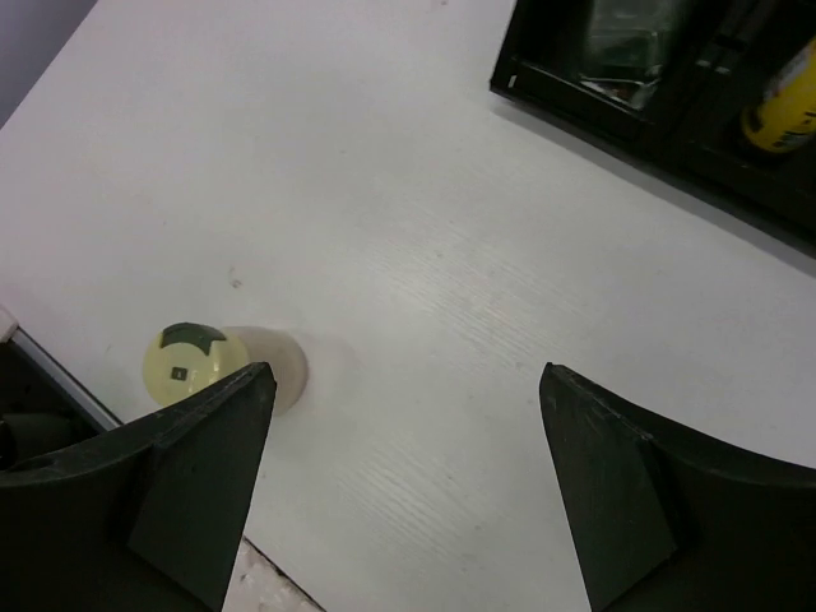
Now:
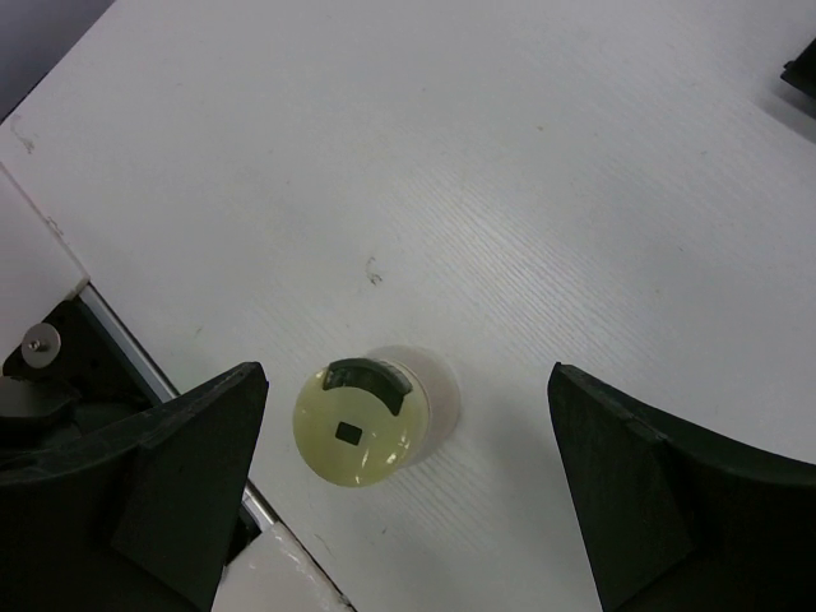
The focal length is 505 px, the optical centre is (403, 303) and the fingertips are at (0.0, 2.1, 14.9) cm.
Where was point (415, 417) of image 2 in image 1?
[225, 355]
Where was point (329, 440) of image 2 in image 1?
[167, 381]
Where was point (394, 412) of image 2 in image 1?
[206, 353]
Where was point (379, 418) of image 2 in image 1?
[197, 359]
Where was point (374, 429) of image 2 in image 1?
[194, 367]
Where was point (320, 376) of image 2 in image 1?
[157, 339]
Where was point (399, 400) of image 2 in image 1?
[208, 344]
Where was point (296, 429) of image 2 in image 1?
[144, 378]
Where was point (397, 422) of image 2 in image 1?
[209, 360]
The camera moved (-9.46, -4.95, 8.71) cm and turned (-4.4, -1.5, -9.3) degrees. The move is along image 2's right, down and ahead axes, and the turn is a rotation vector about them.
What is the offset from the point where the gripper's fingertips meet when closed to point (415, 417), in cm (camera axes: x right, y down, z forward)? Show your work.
Match in image 1: (225, 355)
Lens distortion: small
Without the rotation = (225, 355) rotated by (4.4, 1.5, 9.3) degrees = (237, 288)
Disparity in x = 237 - 415 = -178 px
Pixels from centre = 237 - 403 = -166 px
Depth = (focal length * move right - pixels from centre * move ahead) / disparity = (505 * (-9.46) - (-166) * 8.71) / (-178) = (-4777.3 - (-1445.86)) / (-178) = -3331.44 / (-178) = 18.7 cm
Right of the camera = (x - centre x) * depth / focal length = (415 - 403) * 18.7 / 505 = 0.4 cm
Down from the camera = (y - centre y) * depth / focal length = (417 - 303) * 18.7 / 505 = 4.2 cm
From the fingertips = (right, down, depth) - fingertips = (0.4, 4.2, 18.7) - (0.0, 2.1, 14.9) = (0.4, 2.1, 3.8) cm
Between the fingers? no
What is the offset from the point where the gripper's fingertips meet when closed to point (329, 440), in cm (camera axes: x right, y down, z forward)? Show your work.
Match in image 1: (167, 381)
Lens distortion: small
Without the rotation = (167, 381) rotated by (4.4, 1.5, 9.3) degrees = (178, 304)
Disparity in x = 178 - 329 = -151 px
Pixels from centre = 178 - 403 = -225 px
Depth = (focal length * move right - pixels from centre * move ahead) / disparity = (505 * (-9.46) - (-225) * 8.71) / (-151) = (-4777.3 - (-1959.75)) / (-151) = -2817.55 / (-151) = 18.7 cm
Right of the camera = (x - centre x) * depth / focal length = (329 - 403) * 18.7 / 505 = -2.7 cm
Down from the camera = (y - centre y) * depth / focal length = (440 - 303) * 18.7 / 505 = 5.1 cm
From the fingertips = (right, down, depth) - fingertips = (-2.7, 5.1, 18.7) - (0.0, 2.1, 14.9) = (-2.7, 3.0, 3.8) cm
Between the fingers? no
